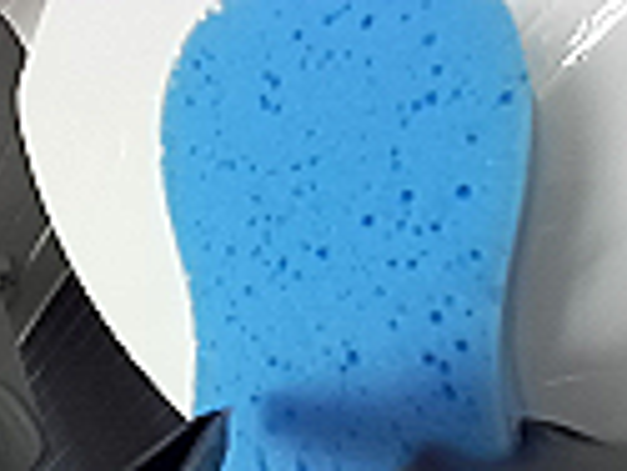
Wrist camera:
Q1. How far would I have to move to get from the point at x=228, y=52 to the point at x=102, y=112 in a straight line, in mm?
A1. 165

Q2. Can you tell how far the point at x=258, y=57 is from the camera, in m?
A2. 0.132

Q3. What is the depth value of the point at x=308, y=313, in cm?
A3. 12.8

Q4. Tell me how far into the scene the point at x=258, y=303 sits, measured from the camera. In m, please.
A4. 0.136

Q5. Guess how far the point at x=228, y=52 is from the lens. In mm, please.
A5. 136

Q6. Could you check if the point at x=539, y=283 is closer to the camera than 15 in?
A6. Yes.

